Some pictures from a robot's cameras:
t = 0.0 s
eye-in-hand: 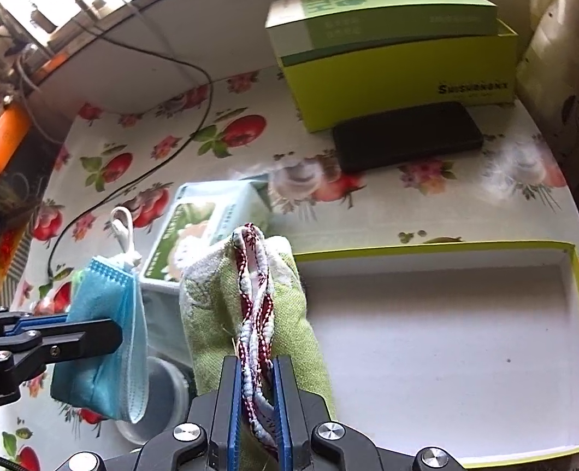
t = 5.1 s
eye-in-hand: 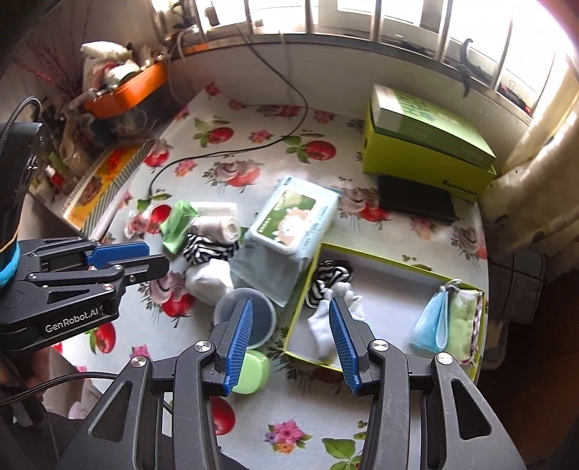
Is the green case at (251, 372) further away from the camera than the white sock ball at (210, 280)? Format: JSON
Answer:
{"result": false}
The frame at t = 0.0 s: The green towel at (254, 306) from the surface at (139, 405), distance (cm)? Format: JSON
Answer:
{"result_cm": 9.4}
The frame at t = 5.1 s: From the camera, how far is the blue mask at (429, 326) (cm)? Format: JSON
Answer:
{"result_cm": 24.3}
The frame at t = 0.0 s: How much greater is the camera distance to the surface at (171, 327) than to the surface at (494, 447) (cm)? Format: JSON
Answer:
{"result_cm": 9.8}
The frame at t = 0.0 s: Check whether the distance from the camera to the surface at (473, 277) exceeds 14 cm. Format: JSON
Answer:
{"result": true}
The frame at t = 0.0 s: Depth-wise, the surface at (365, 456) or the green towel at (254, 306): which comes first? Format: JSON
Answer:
{"result": "surface at (365, 456)"}
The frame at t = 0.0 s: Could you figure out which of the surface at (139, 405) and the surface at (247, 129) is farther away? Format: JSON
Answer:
{"result": "surface at (247, 129)"}
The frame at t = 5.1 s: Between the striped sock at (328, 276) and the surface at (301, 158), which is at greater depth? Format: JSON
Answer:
{"result": "surface at (301, 158)"}
